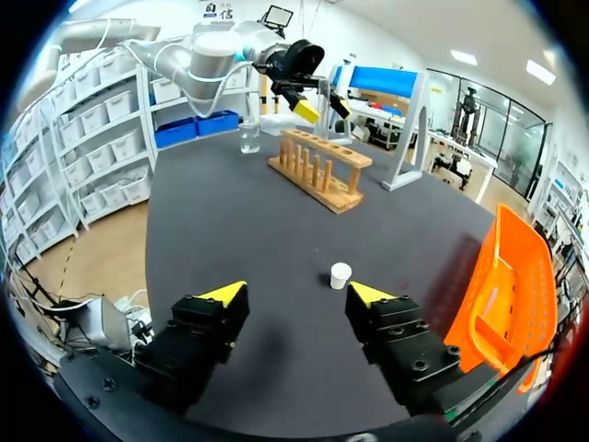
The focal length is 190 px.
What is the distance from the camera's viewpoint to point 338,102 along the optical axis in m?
0.321

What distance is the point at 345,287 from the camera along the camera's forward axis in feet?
0.676

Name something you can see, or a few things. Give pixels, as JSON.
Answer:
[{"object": "beaker", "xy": [248, 138]}]

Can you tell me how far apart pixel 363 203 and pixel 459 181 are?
10.674 feet

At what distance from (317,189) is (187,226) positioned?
0.236 meters

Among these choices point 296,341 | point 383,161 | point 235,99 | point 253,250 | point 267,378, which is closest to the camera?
point 267,378

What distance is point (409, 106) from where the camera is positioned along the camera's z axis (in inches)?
11.85

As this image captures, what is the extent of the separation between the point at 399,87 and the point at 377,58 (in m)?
3.932

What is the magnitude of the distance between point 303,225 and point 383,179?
10.15 inches

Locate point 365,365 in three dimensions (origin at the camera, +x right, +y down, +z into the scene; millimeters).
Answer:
(63, 140, 133)

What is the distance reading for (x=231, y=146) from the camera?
593 millimetres

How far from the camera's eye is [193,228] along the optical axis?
27.7 centimetres

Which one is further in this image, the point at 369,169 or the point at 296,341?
the point at 369,169

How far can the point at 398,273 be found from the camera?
21.8cm

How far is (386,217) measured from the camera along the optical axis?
309mm

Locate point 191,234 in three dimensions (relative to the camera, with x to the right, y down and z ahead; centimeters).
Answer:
(-16.4, 3.0, 26.6)

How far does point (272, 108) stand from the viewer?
229.7cm
